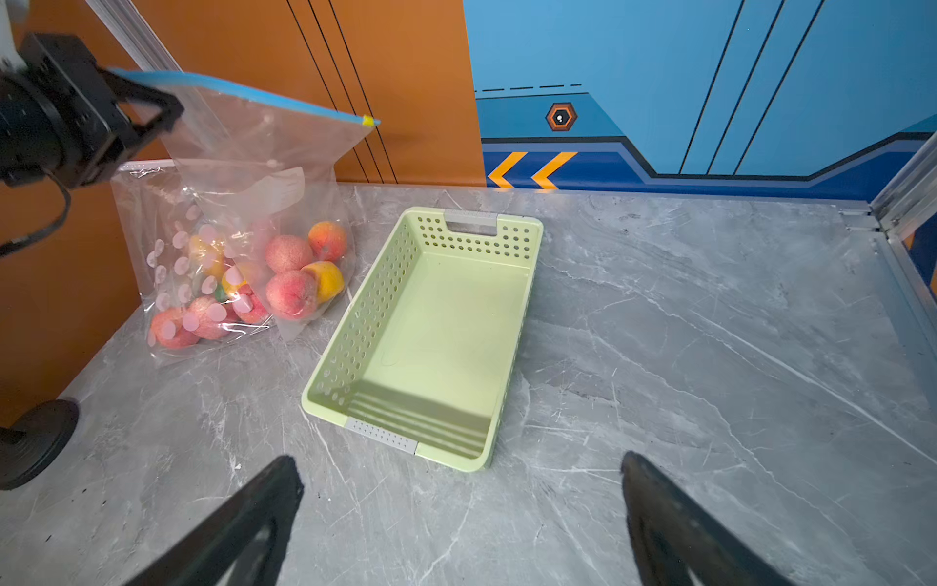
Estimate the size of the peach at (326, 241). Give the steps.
Real size ≈ 6.1 cm
Edges: (308, 241), (347, 241)
Apparent size = 347 − 308 = 39 px
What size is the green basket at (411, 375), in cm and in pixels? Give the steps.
Real size ≈ 29.7 cm
Edges: (391, 445), (451, 210)
Apparent size = √((451 − 391)² + (445 − 210)²) = 243 px
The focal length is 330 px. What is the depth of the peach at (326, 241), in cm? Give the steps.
Depth = focal length × real size / apparent size = 330 × 6.1 / 39 = 51.6 cm
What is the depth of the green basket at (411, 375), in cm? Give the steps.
Depth = focal length × real size / apparent size = 330 × 29.7 / 243 = 40.3 cm
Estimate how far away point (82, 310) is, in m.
0.575
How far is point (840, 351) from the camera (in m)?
0.355
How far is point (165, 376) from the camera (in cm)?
51.3
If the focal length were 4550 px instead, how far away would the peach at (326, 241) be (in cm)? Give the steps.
Depth = focal length × real size / apparent size = 4550 × 6.1 / 39 = 711.7 cm
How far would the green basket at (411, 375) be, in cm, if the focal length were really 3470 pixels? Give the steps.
Depth = focal length × real size / apparent size = 3470 × 29.7 / 243 = 424.1 cm
